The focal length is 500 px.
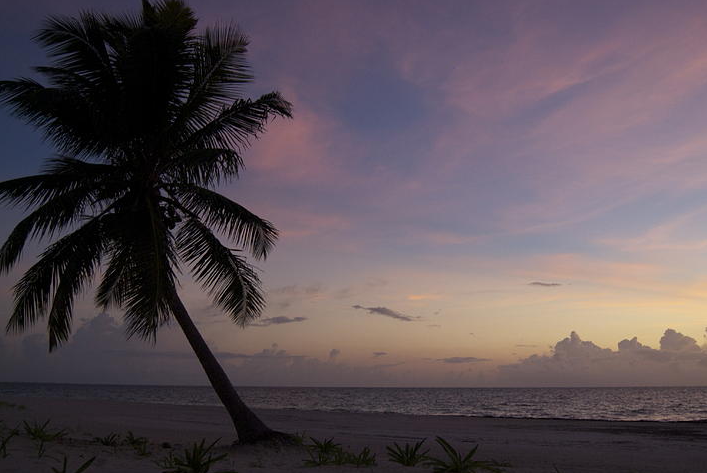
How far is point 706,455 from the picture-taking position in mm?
11405

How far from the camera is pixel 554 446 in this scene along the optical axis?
13.6m

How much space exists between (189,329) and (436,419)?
1941 centimetres

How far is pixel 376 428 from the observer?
67.4ft

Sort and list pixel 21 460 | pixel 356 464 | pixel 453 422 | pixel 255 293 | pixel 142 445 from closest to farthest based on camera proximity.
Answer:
pixel 21 460 < pixel 356 464 < pixel 142 445 < pixel 255 293 < pixel 453 422

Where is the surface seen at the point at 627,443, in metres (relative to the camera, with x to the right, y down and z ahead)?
(8.26, 6.23, 14.65)

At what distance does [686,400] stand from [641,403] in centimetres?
960

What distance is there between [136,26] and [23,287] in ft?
19.2

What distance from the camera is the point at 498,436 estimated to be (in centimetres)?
1682

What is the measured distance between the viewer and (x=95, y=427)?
15551 mm

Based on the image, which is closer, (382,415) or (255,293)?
(255,293)

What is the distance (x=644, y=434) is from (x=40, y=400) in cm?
3242

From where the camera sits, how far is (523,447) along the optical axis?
510 inches

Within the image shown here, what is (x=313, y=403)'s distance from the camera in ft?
188

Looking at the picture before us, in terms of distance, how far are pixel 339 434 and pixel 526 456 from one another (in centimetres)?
787

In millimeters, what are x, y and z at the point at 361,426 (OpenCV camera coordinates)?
(376, 8240, 21439)

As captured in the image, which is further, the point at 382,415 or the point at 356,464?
the point at 382,415

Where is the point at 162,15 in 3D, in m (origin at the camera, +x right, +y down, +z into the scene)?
(-3.85, -4.44, 10.46)

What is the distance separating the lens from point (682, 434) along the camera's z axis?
17.5 m

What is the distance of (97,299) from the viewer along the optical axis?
12495 mm

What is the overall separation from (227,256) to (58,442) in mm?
4820

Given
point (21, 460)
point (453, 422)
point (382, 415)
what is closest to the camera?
point (21, 460)

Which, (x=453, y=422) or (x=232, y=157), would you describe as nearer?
(x=232, y=157)
